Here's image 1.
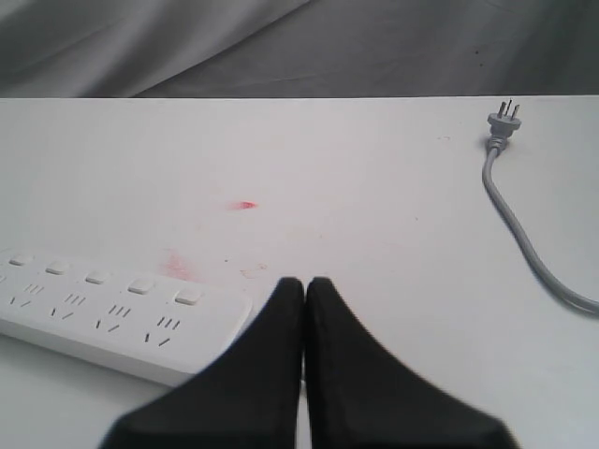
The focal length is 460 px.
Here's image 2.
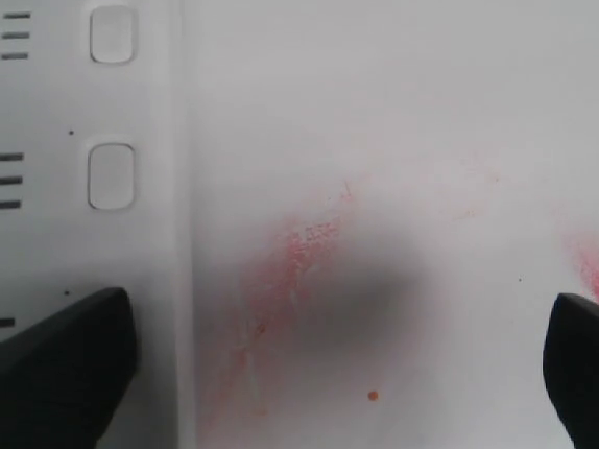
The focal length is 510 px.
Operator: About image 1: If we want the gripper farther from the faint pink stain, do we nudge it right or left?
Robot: right
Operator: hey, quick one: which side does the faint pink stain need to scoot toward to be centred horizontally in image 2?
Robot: left
